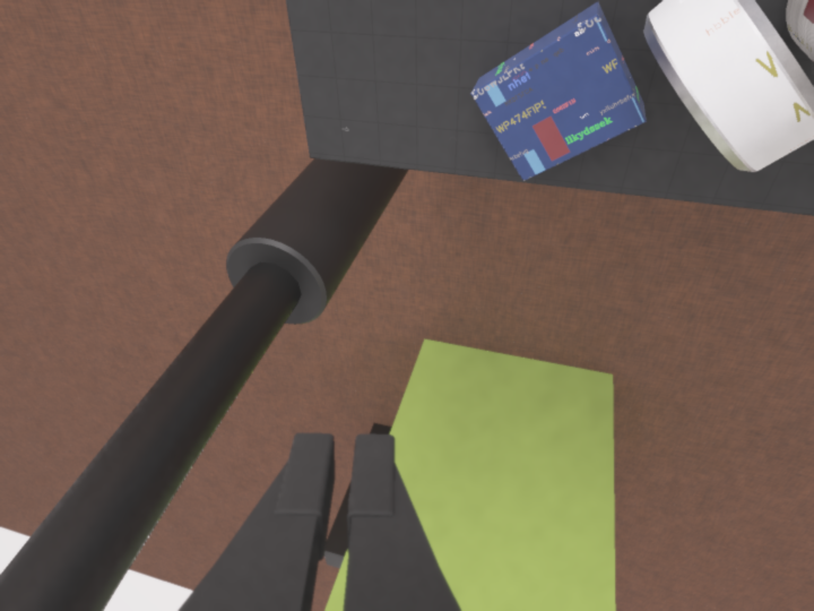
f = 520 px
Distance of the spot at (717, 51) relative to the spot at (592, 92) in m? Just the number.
0.072

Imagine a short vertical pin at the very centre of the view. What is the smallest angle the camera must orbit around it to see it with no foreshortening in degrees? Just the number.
46

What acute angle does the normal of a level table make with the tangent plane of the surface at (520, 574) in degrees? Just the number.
0

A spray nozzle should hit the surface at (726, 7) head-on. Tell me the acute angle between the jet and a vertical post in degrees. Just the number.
49

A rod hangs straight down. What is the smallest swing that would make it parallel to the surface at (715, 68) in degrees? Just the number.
62

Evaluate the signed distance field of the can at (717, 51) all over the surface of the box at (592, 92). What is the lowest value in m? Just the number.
0.015

